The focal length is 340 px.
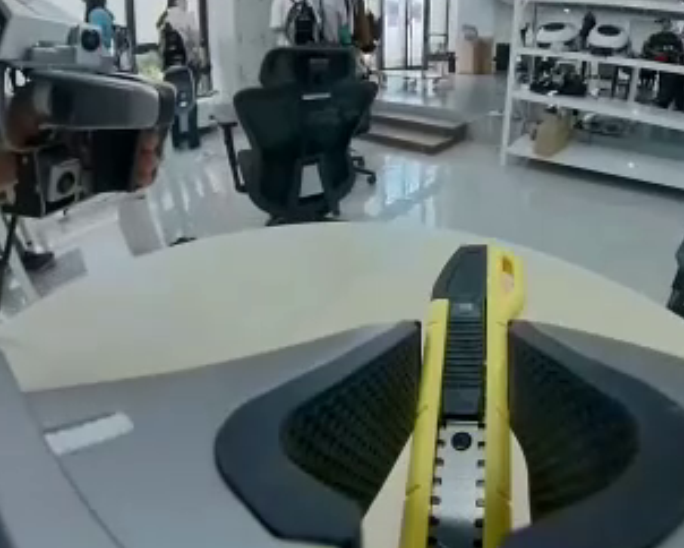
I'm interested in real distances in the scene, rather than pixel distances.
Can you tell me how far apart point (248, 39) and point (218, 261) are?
382.4cm

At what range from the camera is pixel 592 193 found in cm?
197.5

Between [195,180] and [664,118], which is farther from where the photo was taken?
[195,180]

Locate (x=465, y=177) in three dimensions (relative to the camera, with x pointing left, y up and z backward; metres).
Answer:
(-0.940, 0.725, -2.462)

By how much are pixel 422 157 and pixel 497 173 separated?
0.73 meters

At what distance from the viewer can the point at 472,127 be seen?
3.18 meters

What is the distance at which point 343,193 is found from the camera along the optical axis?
5.290ft

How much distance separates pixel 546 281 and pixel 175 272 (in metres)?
0.55

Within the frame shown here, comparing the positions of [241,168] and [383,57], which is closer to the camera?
[241,168]

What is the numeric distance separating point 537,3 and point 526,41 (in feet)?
1.08

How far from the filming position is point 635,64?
1.37 meters

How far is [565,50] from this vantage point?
5.501 feet

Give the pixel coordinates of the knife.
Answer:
(454, 438)

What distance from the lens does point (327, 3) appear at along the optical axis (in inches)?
149.62

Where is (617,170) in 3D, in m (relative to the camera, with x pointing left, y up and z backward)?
(-2.001, 0.651, -1.882)

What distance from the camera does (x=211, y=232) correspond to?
7.426ft

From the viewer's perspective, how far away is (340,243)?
1.877 feet

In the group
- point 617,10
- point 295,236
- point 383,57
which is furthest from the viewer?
point 383,57
